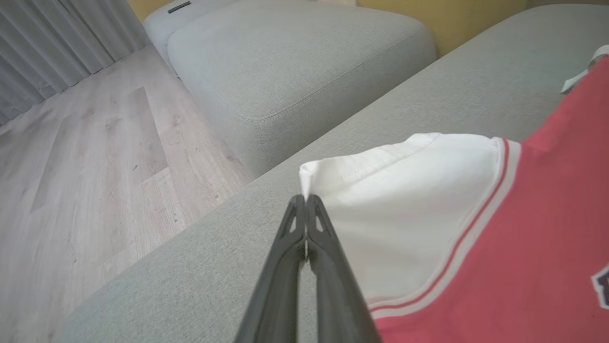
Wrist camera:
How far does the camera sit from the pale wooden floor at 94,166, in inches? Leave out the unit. 46.6
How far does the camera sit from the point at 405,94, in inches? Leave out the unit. 13.7
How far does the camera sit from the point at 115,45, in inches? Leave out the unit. 100.6
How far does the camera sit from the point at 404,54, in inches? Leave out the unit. 21.4
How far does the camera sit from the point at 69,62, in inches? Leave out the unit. 94.1
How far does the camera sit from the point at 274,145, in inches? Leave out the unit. 19.1
